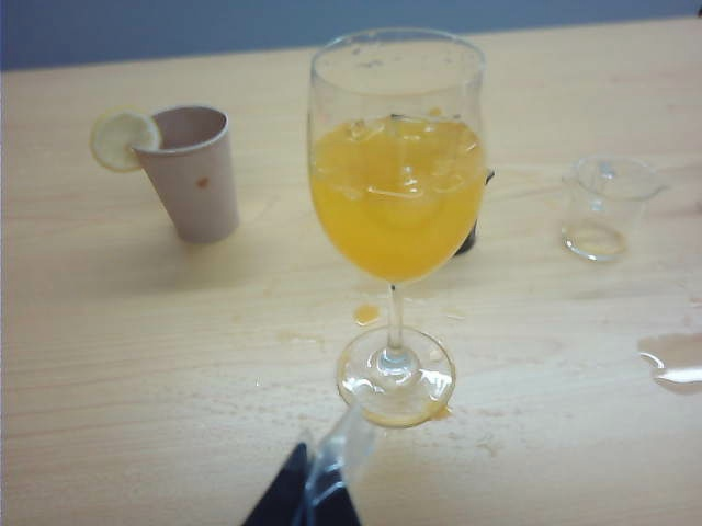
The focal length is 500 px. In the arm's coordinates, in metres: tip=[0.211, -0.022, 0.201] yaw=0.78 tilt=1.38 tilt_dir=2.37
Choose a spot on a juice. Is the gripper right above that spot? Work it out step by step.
Juice: at (398, 181)
Spot straight below the gripper: below the picture
Offset right in the picture ~ 0.021 m
Offset up in the picture ~ 0.117 m
Picture right, in the arm's axes = (cos(yaw), sin(yaw)) = (cos(0.78), sin(0.78)) = (0.711, 0.703)
Picture up, in the arm's axes = (-sin(yaw), cos(yaw)) = (-0.703, 0.711)
Move = offset right * picture right + offset up * picture up = 0.021 * (0.711, 0.703) + 0.117 * (-0.703, 0.711) = (-0.067, 0.098) m
Goal = tip + move = (0.211, -0.022) + (-0.067, 0.098) = (0.144, 0.076) m
Distance to move = sqrt((-0.067)**2 + 0.098**2) = 0.119 m
Lined up (within 0.02 m)? 0.119 >= 0.02, so no
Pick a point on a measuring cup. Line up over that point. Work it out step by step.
Measuring cup: at (610, 191)
Spot straight below the gripper: below the picture
Offset right in the picture ~ 0.217 m
Offset up in the picture ~ 0.345 m
Picture right, in the arm's axes = (cos(yaw), sin(yaw)) = (cos(0.78), sin(0.78)) = (0.711, 0.703)
Picture up, in the arm's axes = (-sin(yaw), cos(yaw)) = (-0.703, 0.711)
Move = offset right * picture right + offset up * picture up = 0.217 * (0.711, 0.703) + 0.345 * (-0.703, 0.711) = (-0.088, 0.398) m
Goal = tip + move = (0.211, -0.022) + (-0.088, 0.398) = (0.123, 0.376) m
Distance to move = sqrt((-0.088)**2 + 0.398**2) = 0.408 m
Already lined up (within 0.02 m)? 0.408 >= 0.02, so no
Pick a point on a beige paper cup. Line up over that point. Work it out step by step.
Beige paper cup: at (191, 175)
Spot straight below the gripper: below the picture
Offset right in the picture ~ -0.128 m
Offset up in the picture ~ 0.279 m
Picture right, in the arm's axes = (cos(yaw), sin(yaw)) = (cos(0.78), sin(0.78)) = (0.711, 0.703)
Picture up, in the arm's axes = (-sin(yaw), cos(yaw)) = (-0.703, 0.711)
Move = offset right * picture right + offset up * picture up = -0.128 * (0.711, 0.703) + 0.279 * (-0.703, 0.711) = (-0.287, 0.108) m
Goal = tip + move = (0.211, -0.022) + (-0.287, 0.108) = (-0.076, 0.086) m
Distance to move = sqrt((-0.287)**2 + 0.108**2) = 0.307 m
Already lined up (within 0.02 m)? 0.307 >= 0.02, so no
